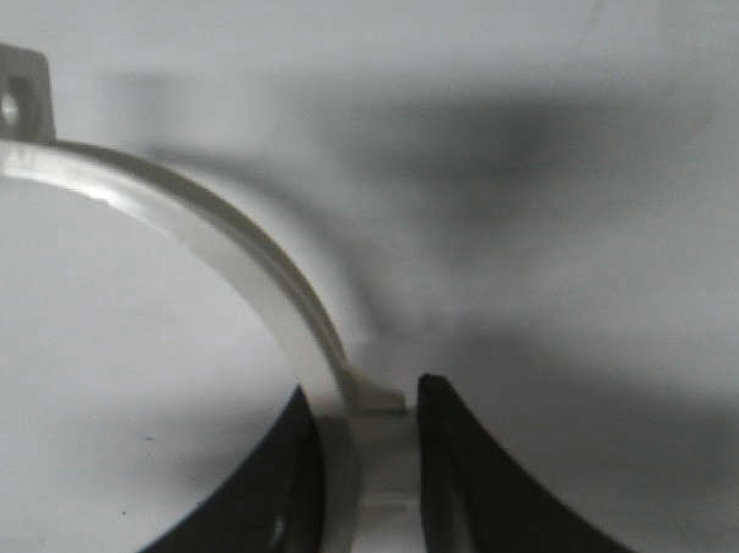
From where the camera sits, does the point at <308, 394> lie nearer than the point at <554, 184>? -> Yes.
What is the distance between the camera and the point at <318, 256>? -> Approximately 144 millimetres.
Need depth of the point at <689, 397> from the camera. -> Approximately 149 millimetres.
